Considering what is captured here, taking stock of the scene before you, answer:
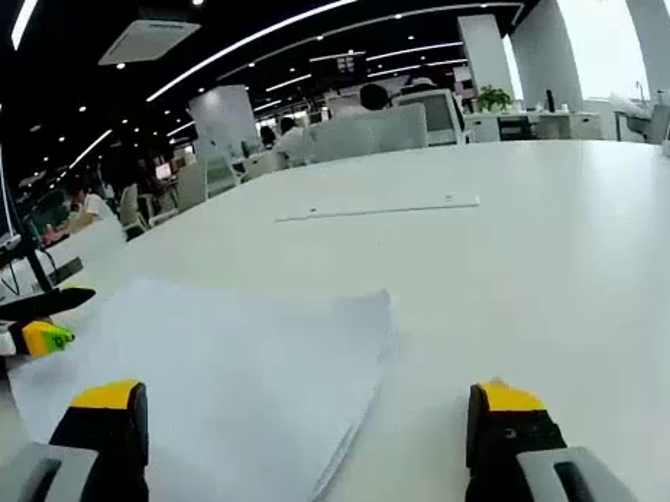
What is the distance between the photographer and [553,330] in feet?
0.455

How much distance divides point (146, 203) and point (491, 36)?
5.857m

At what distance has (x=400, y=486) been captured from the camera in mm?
89

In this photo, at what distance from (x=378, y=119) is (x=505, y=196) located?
30.22 inches

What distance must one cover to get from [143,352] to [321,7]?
4441 millimetres

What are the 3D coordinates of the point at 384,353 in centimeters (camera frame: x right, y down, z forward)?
(2.8, 5.8, 16.4)

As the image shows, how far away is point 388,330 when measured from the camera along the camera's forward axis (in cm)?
18.2

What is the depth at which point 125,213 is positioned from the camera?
232.8 centimetres

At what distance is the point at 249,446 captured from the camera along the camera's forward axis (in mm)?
118

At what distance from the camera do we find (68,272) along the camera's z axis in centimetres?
137.9

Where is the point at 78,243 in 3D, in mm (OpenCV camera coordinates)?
(-1705, -50, 1513)

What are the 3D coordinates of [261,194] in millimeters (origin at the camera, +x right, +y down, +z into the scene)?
(-189, -146, 763)

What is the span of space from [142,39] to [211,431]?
3.672 meters

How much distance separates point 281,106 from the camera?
18.292 ft

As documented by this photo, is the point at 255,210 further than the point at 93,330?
Yes

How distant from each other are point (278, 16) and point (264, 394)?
464.4cm

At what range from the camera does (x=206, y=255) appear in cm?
39.9

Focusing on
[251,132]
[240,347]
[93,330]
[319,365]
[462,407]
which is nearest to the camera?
[462,407]

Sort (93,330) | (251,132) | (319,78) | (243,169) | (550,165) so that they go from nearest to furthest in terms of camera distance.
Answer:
(93,330), (550,165), (319,78), (243,169), (251,132)

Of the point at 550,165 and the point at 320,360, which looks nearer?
the point at 320,360

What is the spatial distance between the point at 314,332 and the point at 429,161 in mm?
597

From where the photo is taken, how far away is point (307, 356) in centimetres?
17.4

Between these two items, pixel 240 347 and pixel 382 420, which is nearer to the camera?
pixel 382 420
